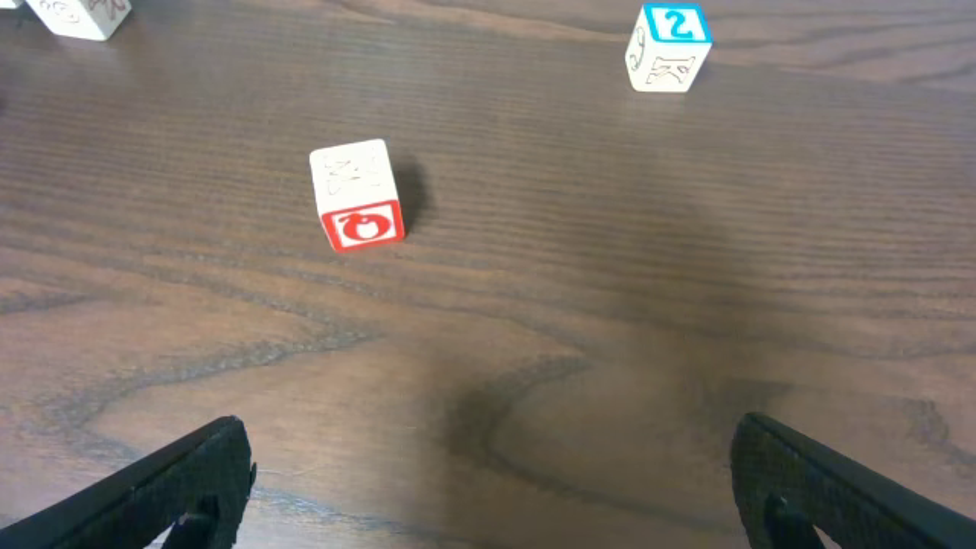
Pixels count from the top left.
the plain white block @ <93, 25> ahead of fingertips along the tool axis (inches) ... 8.0
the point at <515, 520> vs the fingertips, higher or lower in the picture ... lower
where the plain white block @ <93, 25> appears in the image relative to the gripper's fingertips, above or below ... above
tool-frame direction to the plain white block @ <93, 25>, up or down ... up
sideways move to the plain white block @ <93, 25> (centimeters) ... left by 19.8
